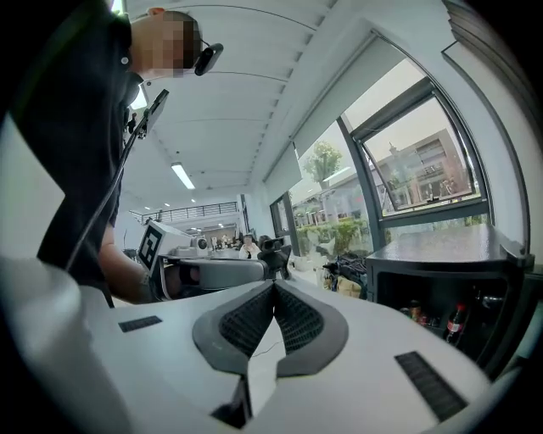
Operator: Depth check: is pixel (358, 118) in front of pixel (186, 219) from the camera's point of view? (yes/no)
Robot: Yes.
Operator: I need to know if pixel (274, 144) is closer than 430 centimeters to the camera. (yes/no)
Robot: Yes.
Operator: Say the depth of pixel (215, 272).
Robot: Looks like 13 centimeters.
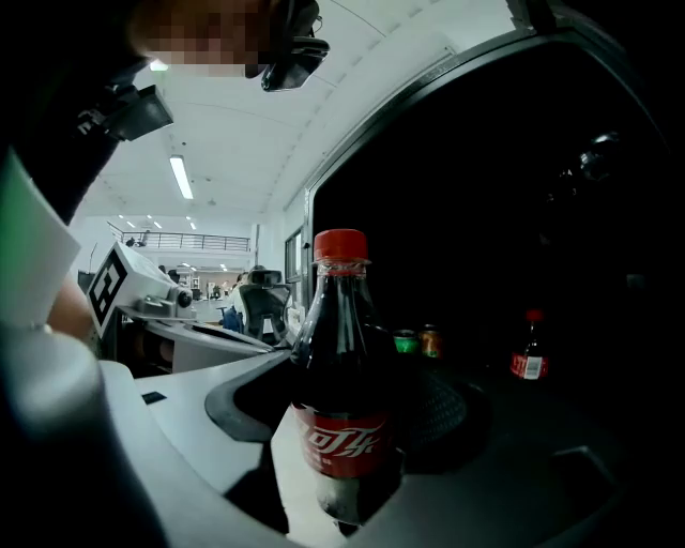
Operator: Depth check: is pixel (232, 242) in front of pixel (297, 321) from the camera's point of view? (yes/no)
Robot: No.
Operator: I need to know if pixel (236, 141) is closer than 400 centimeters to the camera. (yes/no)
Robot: Yes.
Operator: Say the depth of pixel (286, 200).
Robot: Looks like 286 centimeters.
